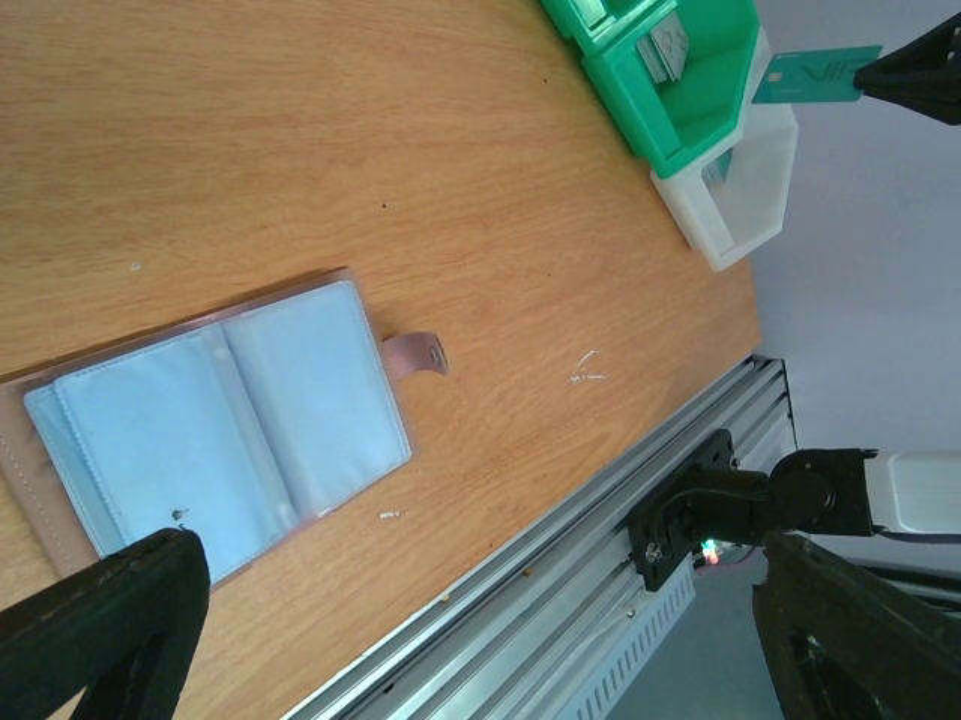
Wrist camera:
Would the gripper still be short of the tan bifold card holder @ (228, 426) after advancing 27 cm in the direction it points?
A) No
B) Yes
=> A) No
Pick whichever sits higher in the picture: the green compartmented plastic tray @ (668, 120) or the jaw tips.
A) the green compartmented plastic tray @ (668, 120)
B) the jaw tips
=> A) the green compartmented plastic tray @ (668, 120)
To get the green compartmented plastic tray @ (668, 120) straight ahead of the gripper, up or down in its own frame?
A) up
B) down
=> A) up
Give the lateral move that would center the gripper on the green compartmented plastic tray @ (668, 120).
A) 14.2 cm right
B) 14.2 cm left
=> A) 14.2 cm right
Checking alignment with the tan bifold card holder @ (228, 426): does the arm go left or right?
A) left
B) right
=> A) left
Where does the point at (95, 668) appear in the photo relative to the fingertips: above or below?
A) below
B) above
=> A) below
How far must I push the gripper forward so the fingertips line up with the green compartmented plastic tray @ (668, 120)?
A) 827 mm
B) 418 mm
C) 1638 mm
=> B) 418 mm
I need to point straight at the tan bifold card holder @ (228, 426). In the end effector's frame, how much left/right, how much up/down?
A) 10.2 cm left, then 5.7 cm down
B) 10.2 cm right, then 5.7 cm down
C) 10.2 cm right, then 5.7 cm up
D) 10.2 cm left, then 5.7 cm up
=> A) 10.2 cm left, then 5.7 cm down
